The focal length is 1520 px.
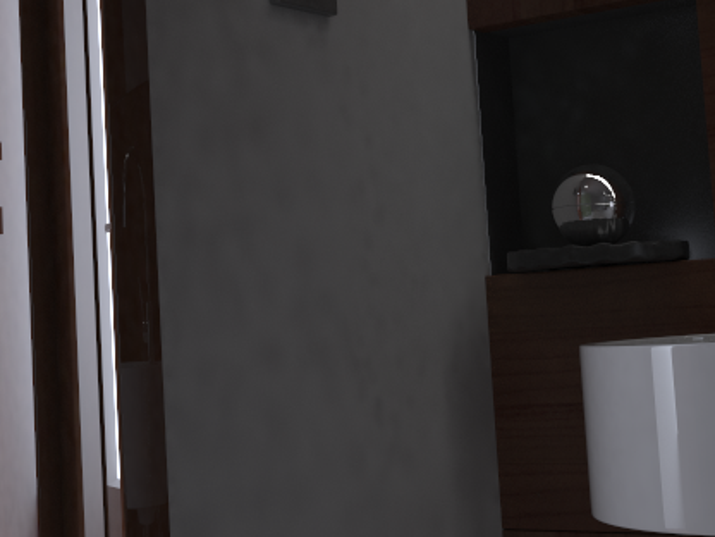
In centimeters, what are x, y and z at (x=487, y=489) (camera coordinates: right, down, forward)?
(16, 27, 191)

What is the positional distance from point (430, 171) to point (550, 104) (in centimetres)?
25

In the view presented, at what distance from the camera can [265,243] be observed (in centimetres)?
159

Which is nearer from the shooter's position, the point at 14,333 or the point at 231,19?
the point at 14,333

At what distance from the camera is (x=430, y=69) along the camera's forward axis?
188 cm

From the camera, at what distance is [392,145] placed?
1796mm

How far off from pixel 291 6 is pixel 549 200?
21.3 inches

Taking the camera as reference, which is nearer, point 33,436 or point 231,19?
point 33,436

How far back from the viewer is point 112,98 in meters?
1.42

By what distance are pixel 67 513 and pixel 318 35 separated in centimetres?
59

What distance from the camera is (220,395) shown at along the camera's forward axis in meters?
1.52

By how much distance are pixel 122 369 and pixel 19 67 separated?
300 millimetres

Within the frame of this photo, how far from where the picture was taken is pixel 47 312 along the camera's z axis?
1.44m

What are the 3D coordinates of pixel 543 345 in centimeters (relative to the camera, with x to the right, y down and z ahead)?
(23, 9, 190)

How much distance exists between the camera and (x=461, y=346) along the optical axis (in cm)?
189

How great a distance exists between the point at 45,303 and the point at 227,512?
27 centimetres

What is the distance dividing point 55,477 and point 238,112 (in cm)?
41

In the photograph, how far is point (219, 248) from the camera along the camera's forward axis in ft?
5.01

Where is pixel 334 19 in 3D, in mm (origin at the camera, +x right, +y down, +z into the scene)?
(-26, -282, 1716)

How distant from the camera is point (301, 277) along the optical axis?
5.36ft
